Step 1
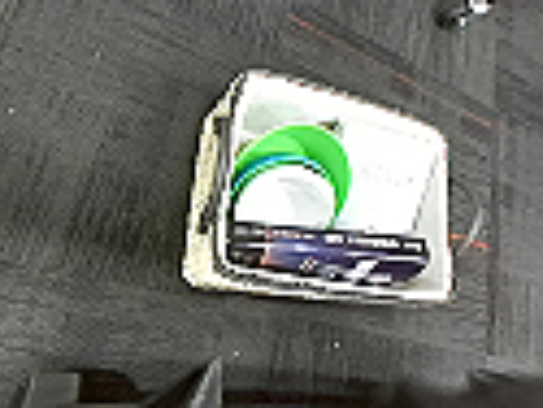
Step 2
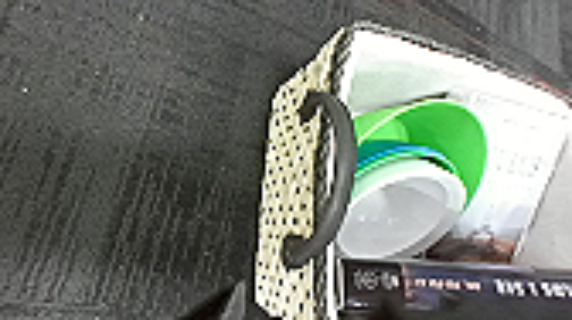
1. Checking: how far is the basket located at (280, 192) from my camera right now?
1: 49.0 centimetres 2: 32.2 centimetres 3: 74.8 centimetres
2
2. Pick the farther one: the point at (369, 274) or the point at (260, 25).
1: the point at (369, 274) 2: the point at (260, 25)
2
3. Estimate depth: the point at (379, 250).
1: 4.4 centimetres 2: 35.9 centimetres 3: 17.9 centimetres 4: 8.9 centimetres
2
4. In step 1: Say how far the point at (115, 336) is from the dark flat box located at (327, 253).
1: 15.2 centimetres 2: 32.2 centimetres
2
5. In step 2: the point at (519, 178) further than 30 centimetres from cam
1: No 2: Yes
2
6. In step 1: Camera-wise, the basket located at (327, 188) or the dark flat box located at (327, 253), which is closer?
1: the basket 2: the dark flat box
2
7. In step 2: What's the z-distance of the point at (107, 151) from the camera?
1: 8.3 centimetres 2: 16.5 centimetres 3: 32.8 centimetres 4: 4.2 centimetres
3
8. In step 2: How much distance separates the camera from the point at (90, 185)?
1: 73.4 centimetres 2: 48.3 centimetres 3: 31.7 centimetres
3
